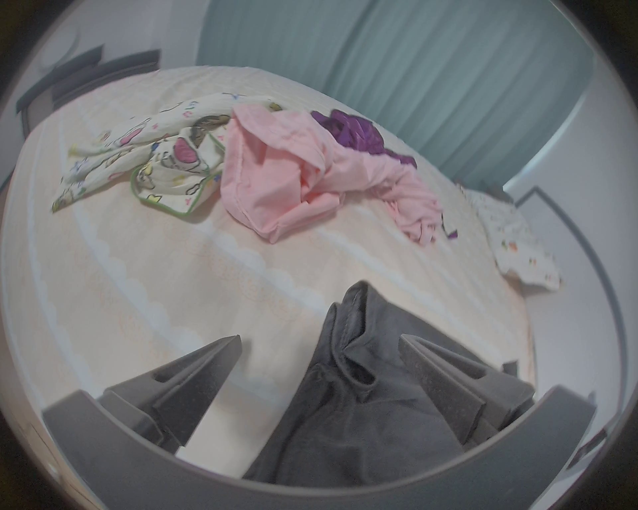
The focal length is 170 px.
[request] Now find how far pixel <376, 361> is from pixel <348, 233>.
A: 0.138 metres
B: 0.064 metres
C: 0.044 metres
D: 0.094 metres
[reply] A
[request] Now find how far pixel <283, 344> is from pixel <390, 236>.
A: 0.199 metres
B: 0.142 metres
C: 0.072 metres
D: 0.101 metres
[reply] A
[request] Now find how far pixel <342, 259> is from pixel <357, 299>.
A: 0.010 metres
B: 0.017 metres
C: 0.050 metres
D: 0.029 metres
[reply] C
